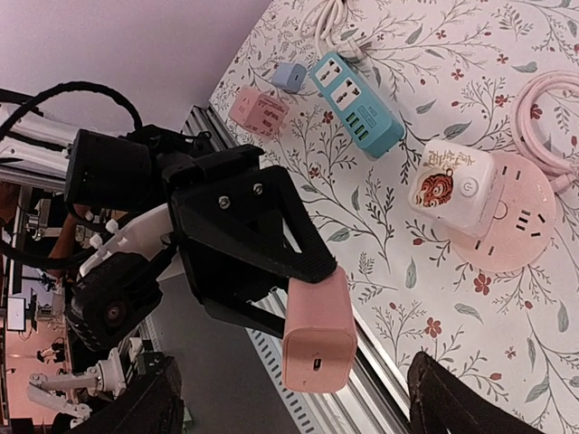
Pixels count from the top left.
L/R offset from the jaws to the turquoise power strip (millimetres; use signs: + is right): 76
the round pale-pink socket hub lateral displacement from the fingertips (millimetres; use signs: + is right): 177
Cam-frame fingertip up/down to face the turquoise power strip: up
